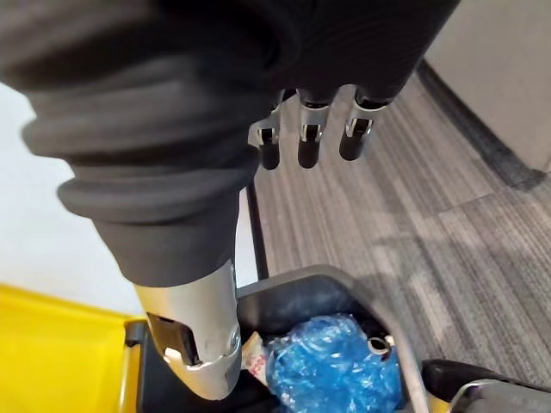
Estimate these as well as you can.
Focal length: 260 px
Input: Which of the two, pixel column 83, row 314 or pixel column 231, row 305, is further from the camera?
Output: Pixel column 83, row 314
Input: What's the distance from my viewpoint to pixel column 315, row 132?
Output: 16.1 cm
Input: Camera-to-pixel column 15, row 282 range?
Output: 26.6 cm
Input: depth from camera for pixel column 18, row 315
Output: 25.3 cm
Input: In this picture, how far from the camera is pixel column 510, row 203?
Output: 50.9 cm
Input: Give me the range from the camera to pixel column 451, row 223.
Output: 54.3 cm
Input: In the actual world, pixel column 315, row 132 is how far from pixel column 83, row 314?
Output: 32.2 cm
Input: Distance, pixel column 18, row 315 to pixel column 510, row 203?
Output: 77.4 cm
